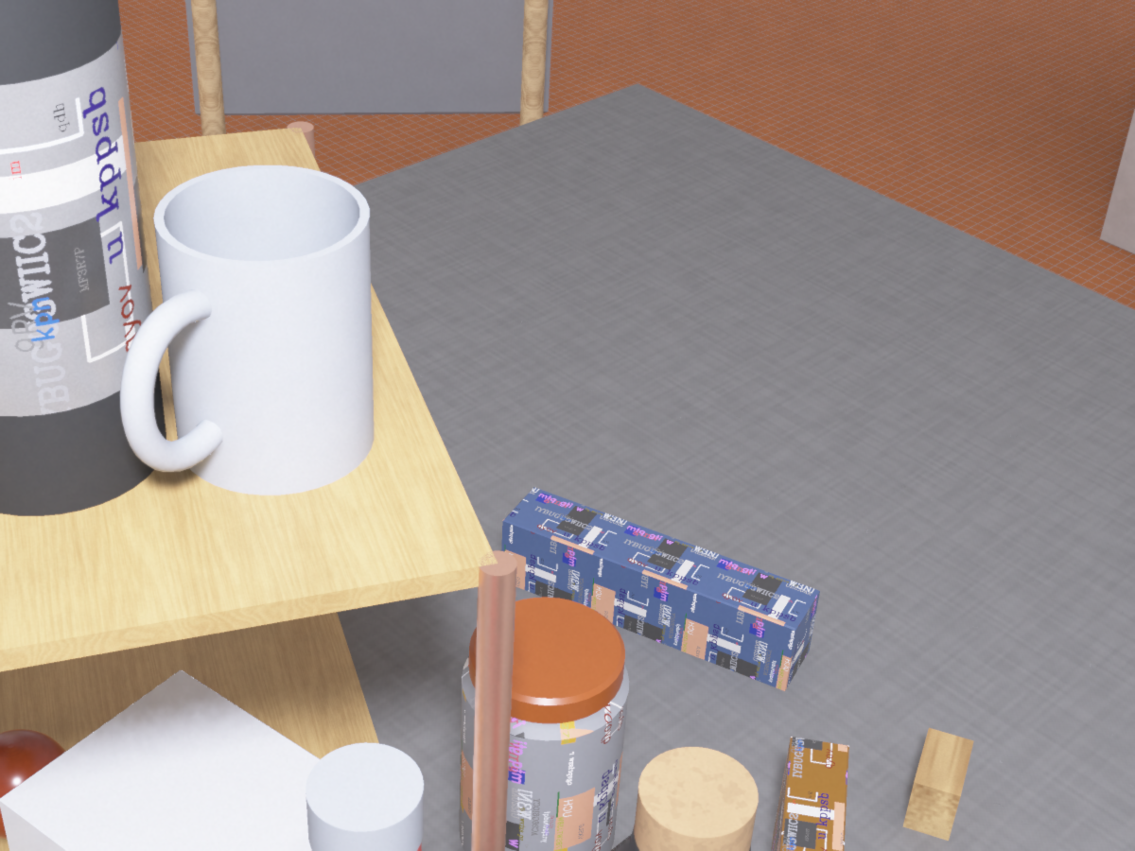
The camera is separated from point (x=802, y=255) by 128.0 centimetres.
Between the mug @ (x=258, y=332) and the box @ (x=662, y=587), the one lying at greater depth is the box.
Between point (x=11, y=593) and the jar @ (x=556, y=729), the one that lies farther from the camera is the jar @ (x=556, y=729).
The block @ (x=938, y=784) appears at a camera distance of 79.5 centimetres.
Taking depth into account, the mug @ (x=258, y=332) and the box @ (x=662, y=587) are 41.8 centimetres apart.
